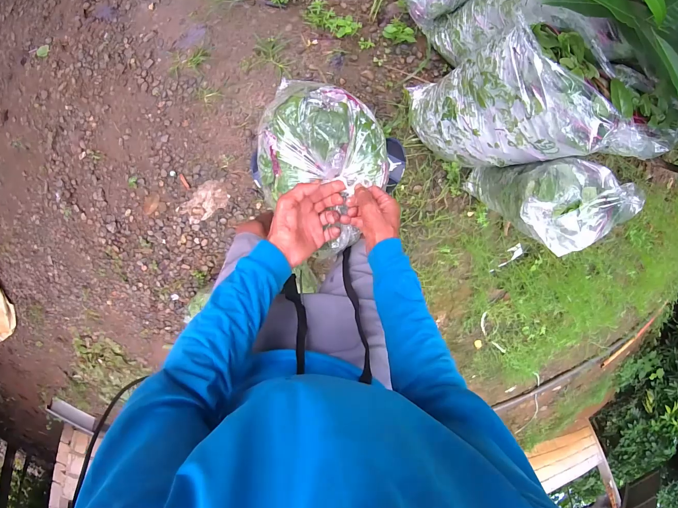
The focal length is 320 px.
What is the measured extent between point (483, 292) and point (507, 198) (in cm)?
80.9

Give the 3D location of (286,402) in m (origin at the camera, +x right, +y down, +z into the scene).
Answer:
(-0.049, 0.134, 0.262)

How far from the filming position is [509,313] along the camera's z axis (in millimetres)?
1640

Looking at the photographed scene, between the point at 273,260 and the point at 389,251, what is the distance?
162 millimetres

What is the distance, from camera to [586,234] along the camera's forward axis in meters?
0.62

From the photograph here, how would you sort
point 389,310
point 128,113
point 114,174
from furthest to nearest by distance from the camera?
point 114,174 > point 128,113 > point 389,310

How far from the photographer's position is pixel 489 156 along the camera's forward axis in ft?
2.49

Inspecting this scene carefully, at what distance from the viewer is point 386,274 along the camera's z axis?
1.434ft

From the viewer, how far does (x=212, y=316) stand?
0.36 metres

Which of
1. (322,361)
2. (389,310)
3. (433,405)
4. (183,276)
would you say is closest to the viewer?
(433,405)

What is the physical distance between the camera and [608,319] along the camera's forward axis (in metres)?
1.57

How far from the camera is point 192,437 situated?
9.63 inches

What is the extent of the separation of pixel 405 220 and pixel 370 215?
75.4cm

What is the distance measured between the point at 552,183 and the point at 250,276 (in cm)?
64.5

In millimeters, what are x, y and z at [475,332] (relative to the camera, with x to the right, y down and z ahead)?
(806, 450, 1695)

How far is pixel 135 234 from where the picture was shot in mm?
1050

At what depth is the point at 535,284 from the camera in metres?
1.39

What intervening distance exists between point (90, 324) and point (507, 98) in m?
1.92

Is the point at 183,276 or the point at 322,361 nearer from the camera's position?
the point at 322,361

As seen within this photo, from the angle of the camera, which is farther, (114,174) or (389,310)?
(114,174)

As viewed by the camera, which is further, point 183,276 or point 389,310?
point 183,276

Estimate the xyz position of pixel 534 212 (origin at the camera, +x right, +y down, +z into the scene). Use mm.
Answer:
(475, -113, 661)

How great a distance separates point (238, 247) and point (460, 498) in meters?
0.55
